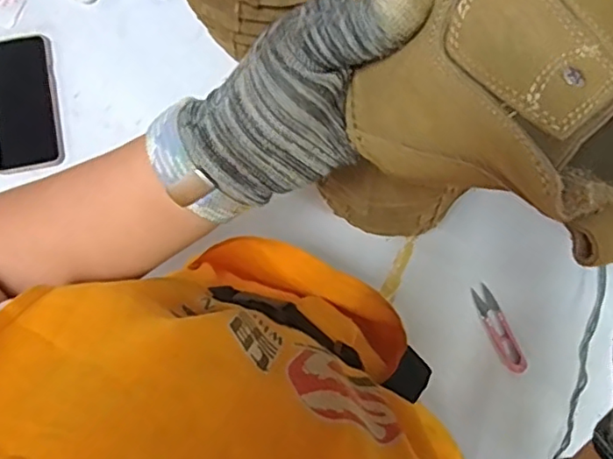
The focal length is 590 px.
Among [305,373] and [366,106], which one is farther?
[305,373]

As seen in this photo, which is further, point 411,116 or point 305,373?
point 305,373

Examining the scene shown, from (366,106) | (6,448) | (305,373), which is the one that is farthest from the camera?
(305,373)

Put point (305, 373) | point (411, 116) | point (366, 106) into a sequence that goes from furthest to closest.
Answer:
point (305, 373)
point (366, 106)
point (411, 116)

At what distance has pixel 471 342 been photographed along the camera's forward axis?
65.8 centimetres

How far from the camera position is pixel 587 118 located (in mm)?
189

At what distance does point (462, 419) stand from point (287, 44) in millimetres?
528

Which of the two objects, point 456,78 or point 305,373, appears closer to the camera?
point 456,78

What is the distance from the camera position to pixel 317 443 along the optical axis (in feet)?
0.92

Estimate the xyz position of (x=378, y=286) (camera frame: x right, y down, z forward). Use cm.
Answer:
(8.2, 6.5, 66.9)

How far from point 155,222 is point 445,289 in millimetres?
429

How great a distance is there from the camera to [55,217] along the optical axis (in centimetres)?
32.9

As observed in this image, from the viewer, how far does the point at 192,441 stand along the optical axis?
0.817 feet

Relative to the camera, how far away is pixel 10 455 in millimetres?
201

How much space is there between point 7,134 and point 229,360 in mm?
559

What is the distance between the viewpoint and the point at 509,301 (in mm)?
661

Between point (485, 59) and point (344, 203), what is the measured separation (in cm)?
34.8

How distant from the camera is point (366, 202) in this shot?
511mm

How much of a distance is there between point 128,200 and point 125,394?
10.9cm

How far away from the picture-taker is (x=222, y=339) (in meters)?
0.31

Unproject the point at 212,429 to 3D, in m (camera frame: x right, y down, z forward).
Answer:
(-0.041, 0.088, 0.260)

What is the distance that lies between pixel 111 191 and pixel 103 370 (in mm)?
104

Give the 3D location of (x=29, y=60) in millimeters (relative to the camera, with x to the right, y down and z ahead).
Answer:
(-336, -206, 727)
